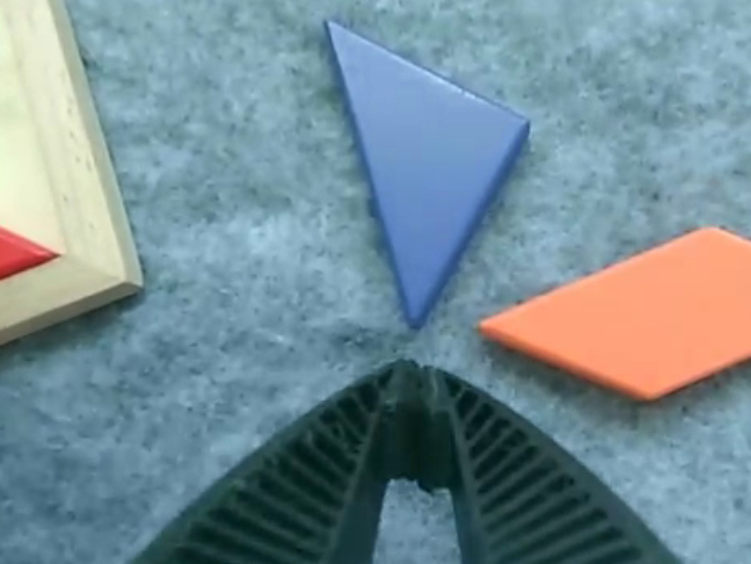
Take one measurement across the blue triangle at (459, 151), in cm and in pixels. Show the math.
True size ≈ 3.4 cm
Edges: (367, 176), (528, 133)
Apparent size = √((528 - 367)² + (176 - 133)²) = 167 px
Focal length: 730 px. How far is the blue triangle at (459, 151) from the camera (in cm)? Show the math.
Depth = focal length × true size / apparent size = 730 × 3.4 / 167 = 14.9 cm
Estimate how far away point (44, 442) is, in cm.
14.4
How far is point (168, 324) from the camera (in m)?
0.15
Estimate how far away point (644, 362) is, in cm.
14.1
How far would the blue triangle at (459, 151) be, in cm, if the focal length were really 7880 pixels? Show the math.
Depth = focal length × true size / apparent size = 7880 × 3.4 / 167 = 160.4 cm
